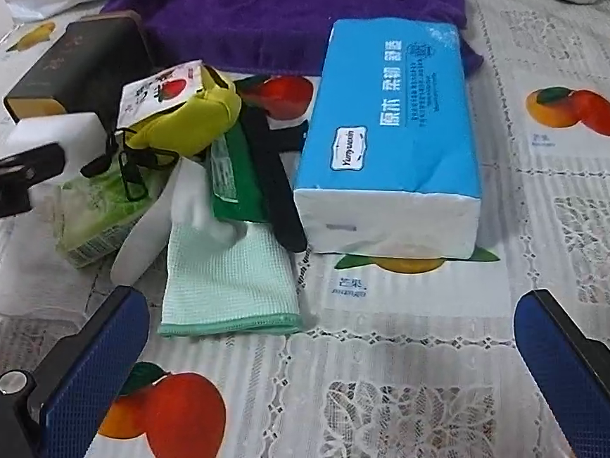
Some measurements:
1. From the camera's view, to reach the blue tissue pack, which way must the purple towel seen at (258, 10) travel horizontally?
right
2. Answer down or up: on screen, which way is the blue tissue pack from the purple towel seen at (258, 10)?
down
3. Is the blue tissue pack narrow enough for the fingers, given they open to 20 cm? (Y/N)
Y
